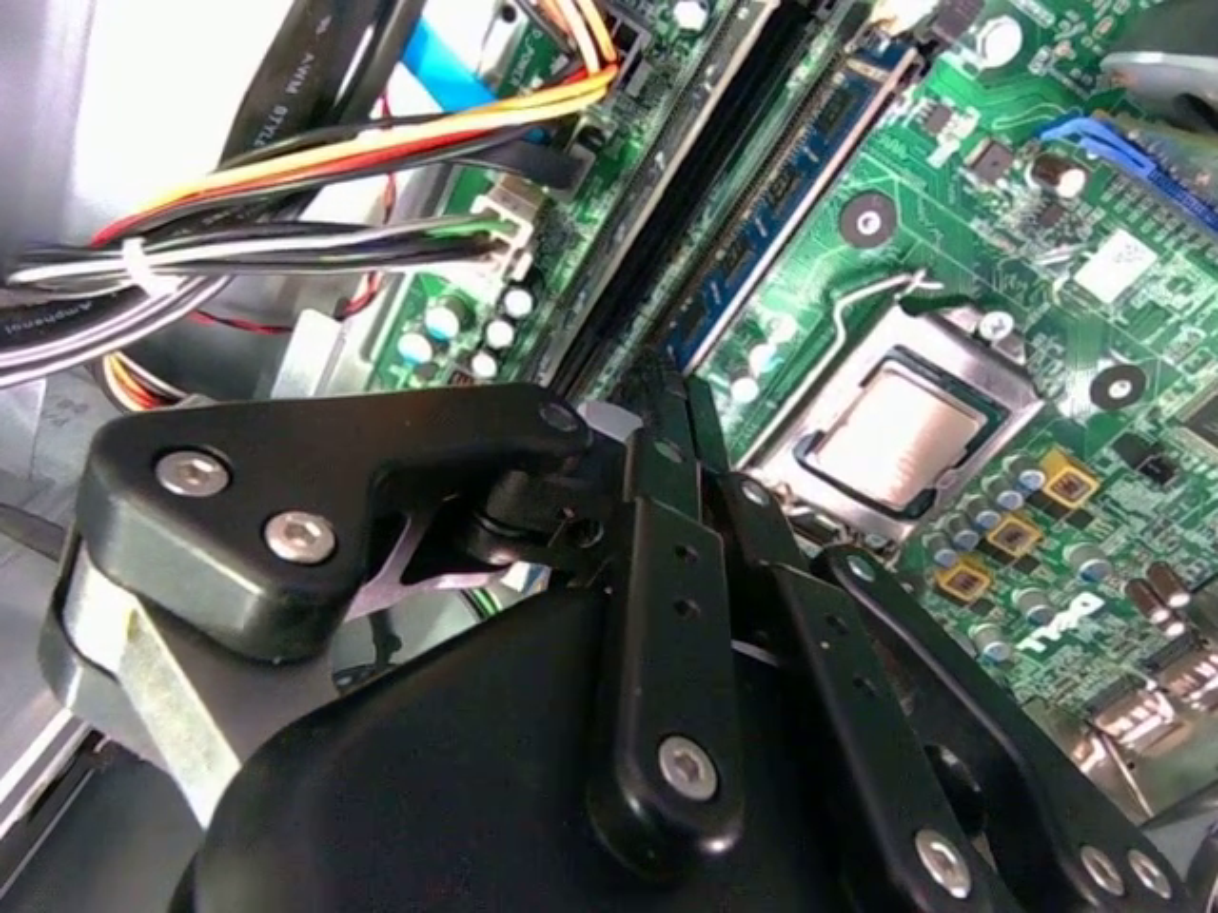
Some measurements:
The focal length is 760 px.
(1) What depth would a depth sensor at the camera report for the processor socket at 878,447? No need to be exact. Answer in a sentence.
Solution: Its depth is about 18 cm.
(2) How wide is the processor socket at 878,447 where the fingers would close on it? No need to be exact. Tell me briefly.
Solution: 6 cm wide.
